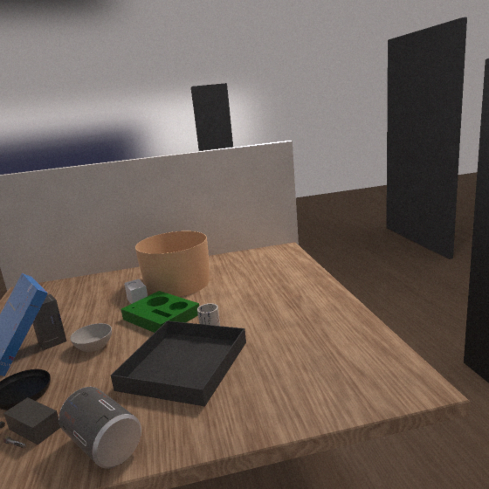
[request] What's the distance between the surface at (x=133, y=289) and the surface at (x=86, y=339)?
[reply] 18 centimetres
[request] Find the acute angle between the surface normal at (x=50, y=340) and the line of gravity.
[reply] 90 degrees
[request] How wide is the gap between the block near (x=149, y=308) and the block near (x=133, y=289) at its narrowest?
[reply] 2 centimetres
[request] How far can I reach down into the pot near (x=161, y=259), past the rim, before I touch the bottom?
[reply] 12 centimetres
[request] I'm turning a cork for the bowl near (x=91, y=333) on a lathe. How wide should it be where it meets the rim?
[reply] 8 centimetres
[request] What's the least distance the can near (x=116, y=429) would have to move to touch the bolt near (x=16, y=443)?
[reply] 6 centimetres
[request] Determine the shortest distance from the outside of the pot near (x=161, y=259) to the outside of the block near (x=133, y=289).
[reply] 1 centimetre
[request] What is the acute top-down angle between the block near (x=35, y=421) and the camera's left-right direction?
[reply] 31 degrees
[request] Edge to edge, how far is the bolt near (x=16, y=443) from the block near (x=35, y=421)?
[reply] 1 centimetre
